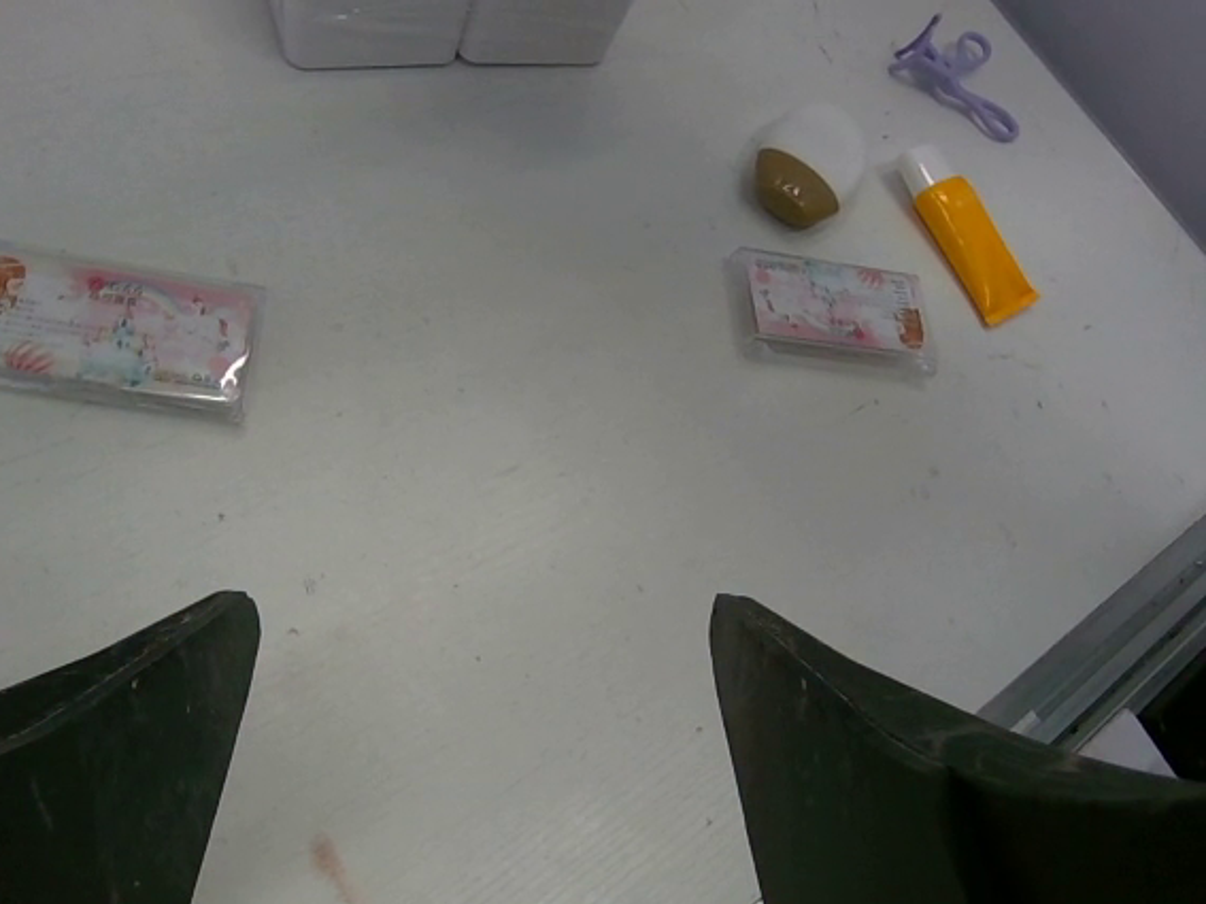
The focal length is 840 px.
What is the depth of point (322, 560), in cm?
34.2
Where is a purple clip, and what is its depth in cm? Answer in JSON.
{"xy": [951, 54], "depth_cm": 58.1}
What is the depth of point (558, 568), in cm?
36.9
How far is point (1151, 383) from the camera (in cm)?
51.9
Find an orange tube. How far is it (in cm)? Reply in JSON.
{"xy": [968, 235], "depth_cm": 49.1}
